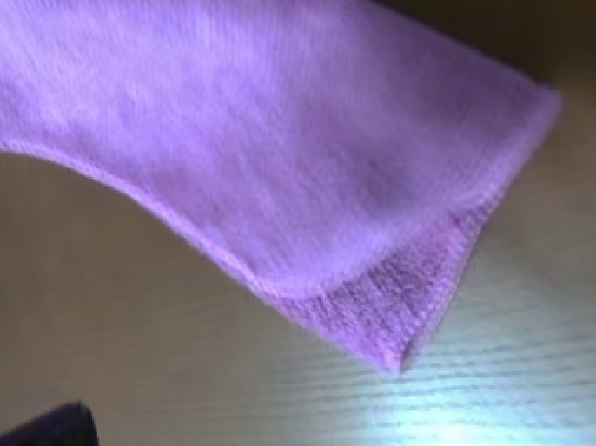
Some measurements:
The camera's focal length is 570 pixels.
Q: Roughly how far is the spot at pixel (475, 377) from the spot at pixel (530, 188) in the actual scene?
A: 2.4 inches
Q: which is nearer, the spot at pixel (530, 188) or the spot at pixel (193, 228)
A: the spot at pixel (530, 188)
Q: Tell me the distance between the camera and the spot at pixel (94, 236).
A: 9.8 inches
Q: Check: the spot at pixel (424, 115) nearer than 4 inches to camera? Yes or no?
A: no
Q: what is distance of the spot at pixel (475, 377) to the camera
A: 6.7 inches
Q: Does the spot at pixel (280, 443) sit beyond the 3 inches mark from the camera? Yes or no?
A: yes
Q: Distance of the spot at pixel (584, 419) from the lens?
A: 6.1 inches
